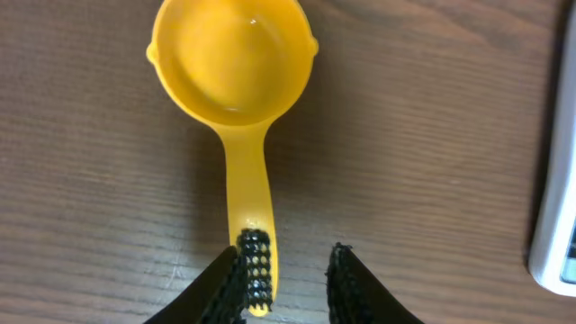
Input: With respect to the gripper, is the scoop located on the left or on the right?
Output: left
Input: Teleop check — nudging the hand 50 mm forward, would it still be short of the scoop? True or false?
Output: true
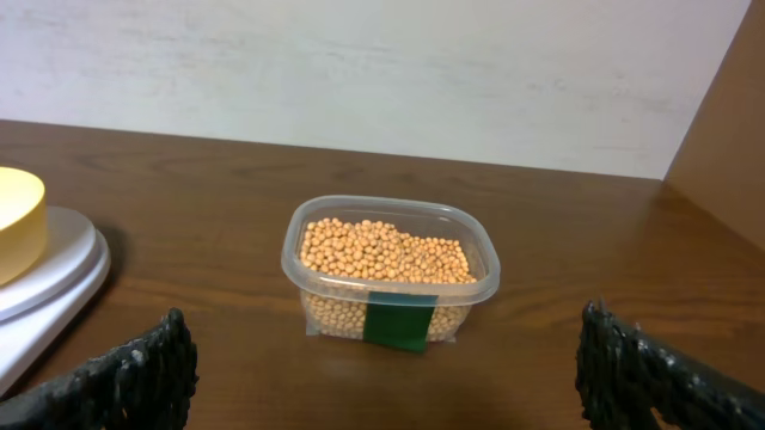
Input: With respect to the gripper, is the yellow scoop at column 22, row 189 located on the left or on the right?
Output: left
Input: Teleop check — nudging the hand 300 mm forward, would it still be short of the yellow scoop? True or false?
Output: false
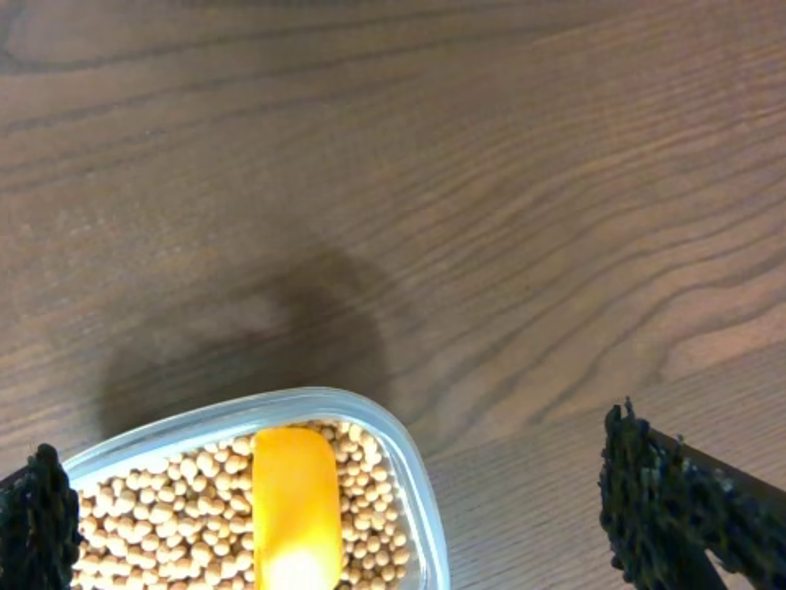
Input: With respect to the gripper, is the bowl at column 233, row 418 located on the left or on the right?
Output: left
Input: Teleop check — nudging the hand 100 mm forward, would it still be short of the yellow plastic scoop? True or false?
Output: false
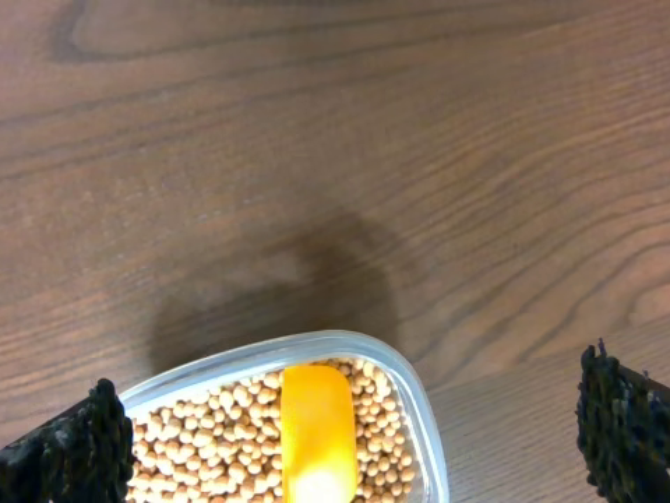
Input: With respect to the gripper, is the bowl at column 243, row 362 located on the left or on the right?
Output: left
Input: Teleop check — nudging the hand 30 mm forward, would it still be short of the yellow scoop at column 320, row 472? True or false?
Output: true
